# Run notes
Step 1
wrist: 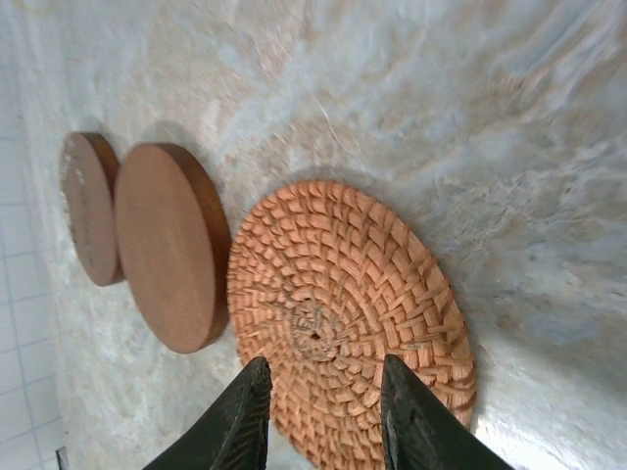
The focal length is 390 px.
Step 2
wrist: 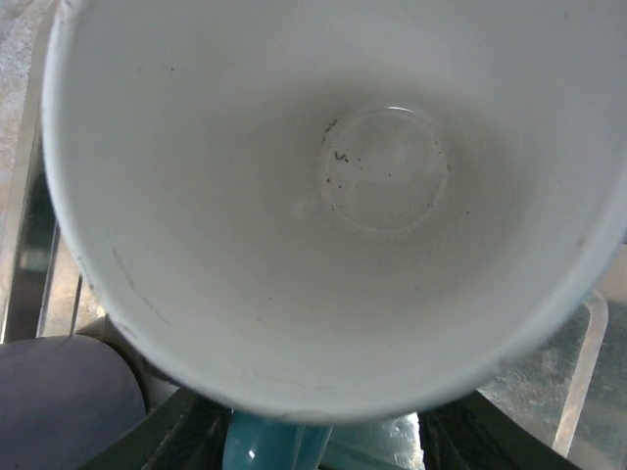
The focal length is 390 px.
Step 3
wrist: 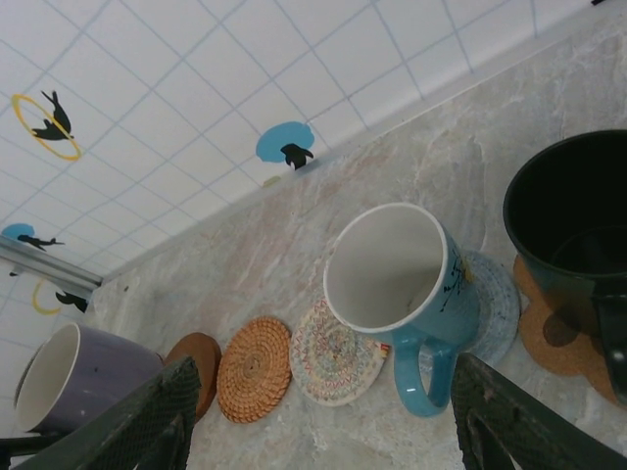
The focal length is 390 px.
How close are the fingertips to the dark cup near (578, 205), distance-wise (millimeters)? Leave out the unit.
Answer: 216
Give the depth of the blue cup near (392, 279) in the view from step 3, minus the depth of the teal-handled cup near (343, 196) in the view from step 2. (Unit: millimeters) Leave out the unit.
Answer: 138
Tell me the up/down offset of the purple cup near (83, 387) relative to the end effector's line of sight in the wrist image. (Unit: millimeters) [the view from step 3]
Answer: 164 down
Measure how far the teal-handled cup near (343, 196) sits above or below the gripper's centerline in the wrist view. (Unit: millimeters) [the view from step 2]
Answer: 21 up
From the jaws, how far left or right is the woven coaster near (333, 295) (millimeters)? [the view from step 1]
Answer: 3 right
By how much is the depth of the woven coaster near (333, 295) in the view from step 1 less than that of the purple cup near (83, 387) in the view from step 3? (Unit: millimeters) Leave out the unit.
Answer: 171
